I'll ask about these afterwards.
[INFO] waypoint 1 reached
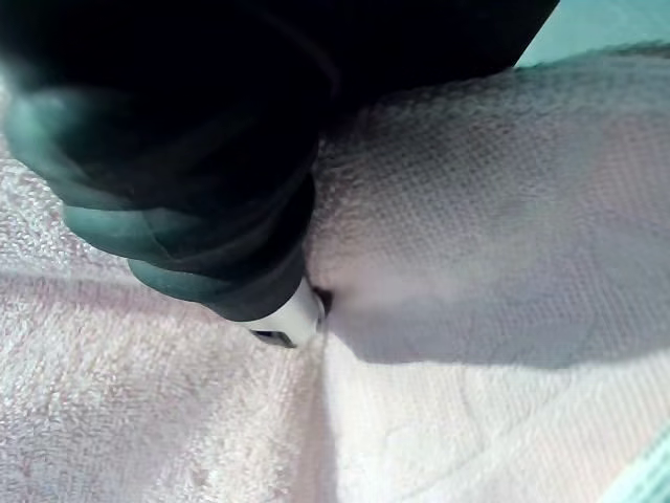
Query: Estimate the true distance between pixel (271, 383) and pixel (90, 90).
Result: 0.095 meters
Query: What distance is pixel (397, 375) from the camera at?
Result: 0.111 meters
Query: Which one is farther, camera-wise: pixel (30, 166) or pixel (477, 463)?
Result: pixel (477, 463)
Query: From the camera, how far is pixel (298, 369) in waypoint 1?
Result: 0.111 meters
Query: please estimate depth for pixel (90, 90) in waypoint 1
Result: 0.039 meters
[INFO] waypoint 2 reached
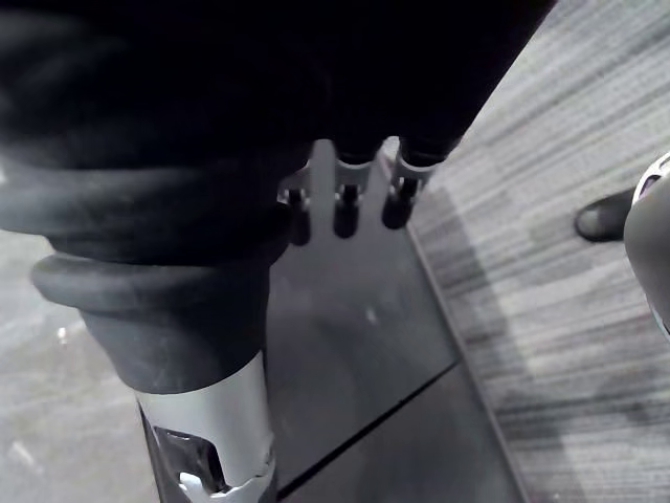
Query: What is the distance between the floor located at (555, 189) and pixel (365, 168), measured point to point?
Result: 0.505 meters
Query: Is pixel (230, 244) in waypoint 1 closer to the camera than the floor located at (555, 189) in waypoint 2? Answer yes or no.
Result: yes
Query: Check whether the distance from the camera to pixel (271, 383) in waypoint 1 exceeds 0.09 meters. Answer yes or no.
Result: yes
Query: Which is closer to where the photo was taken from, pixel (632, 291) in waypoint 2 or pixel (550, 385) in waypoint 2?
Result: pixel (632, 291) in waypoint 2
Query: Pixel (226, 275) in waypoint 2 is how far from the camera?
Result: 0.061 meters
